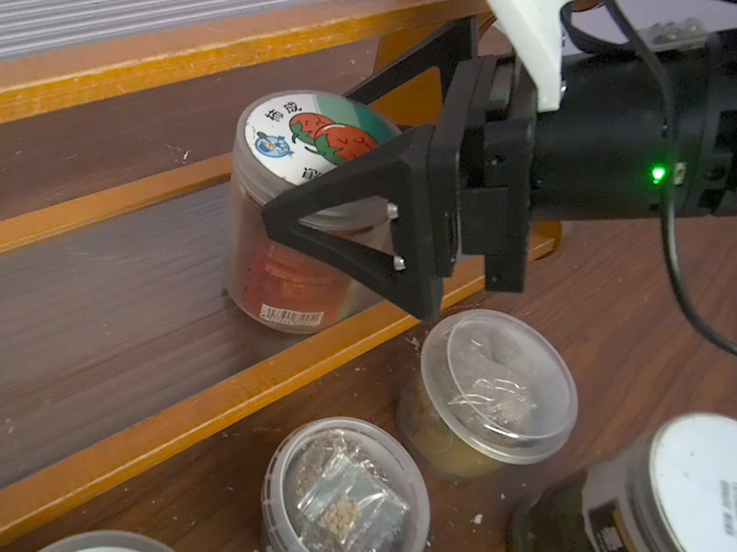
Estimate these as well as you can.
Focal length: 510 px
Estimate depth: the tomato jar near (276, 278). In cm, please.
Roughly 25.4 cm.
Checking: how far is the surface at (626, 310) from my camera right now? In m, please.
Roughly 0.453 m.
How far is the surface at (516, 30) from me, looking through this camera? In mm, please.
Roughly 185 mm.
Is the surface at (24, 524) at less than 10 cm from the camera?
Nope.
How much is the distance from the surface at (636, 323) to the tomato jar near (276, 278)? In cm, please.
Roughly 30.6 cm.
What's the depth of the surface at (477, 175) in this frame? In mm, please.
Roughly 190 mm.
